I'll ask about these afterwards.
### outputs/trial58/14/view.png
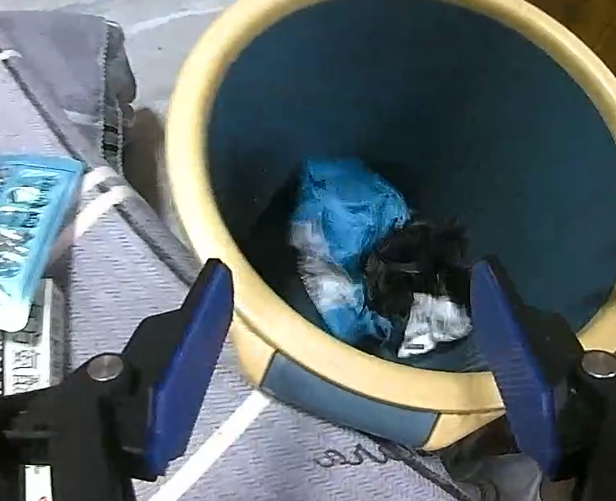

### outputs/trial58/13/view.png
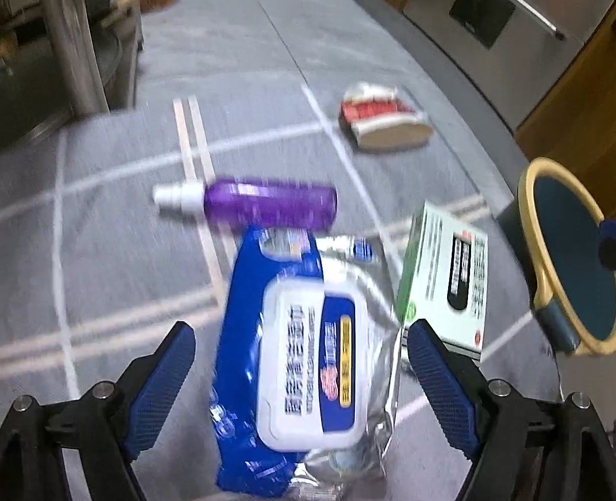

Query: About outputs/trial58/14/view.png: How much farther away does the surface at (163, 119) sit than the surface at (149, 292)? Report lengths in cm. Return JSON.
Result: {"result_cm": 31.0}
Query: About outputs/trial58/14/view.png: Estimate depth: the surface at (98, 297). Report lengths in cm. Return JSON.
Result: {"result_cm": 20.7}
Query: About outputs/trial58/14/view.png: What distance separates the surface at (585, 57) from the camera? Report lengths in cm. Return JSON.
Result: {"result_cm": 25.5}
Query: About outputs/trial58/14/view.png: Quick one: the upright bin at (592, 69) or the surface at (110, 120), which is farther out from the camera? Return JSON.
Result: {"result": "surface at (110, 120)"}
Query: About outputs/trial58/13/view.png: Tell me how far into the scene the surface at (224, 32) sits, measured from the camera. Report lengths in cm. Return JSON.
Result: {"result_cm": 71.0}
